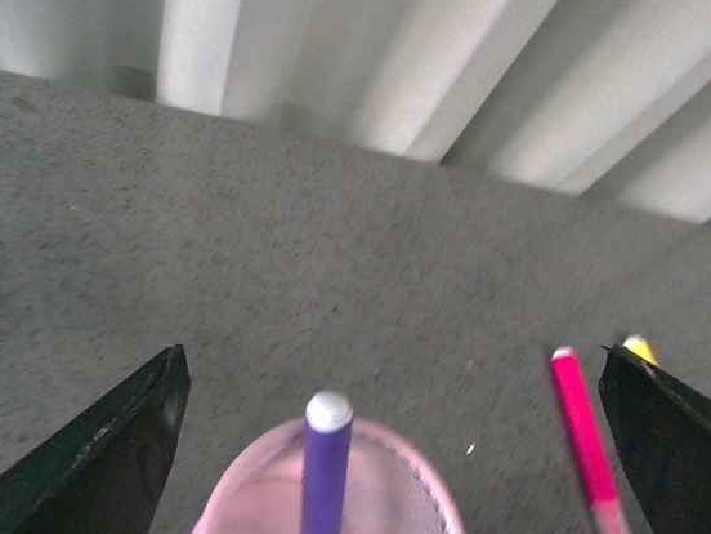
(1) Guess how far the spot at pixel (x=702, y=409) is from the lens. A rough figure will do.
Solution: 8cm
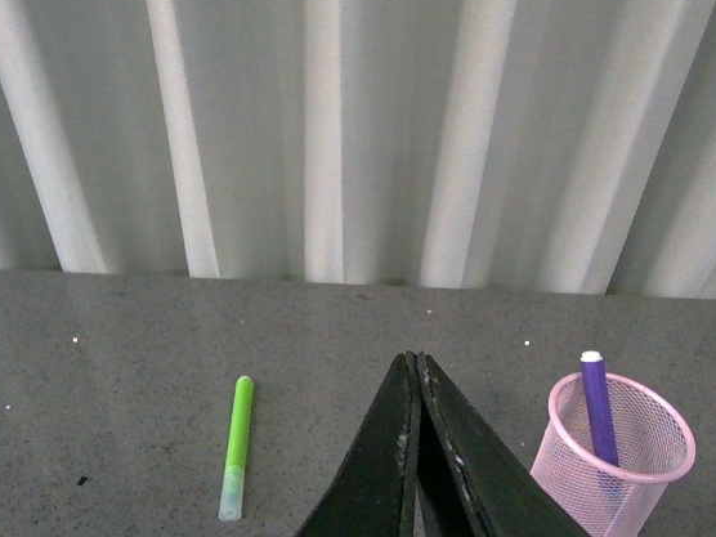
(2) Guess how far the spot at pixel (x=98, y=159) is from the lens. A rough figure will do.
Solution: 57cm
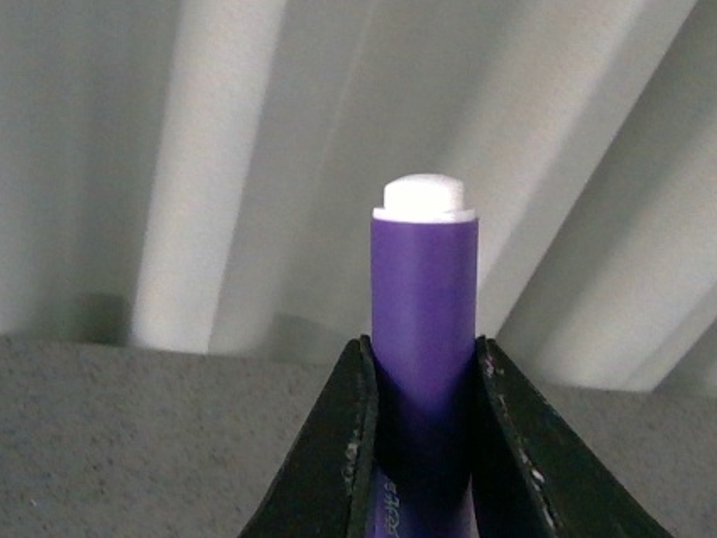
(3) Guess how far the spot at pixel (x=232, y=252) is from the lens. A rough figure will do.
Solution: 37cm
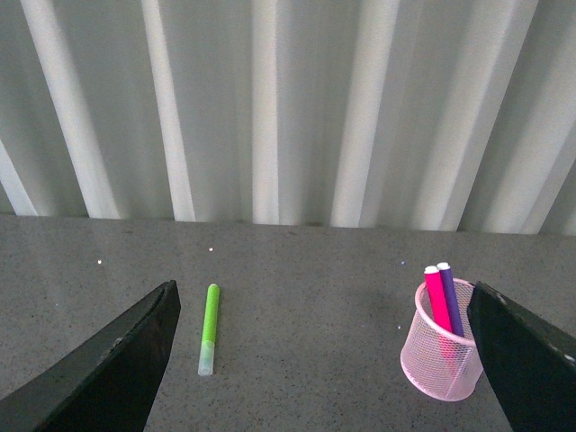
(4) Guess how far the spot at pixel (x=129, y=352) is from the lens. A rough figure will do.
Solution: 7cm
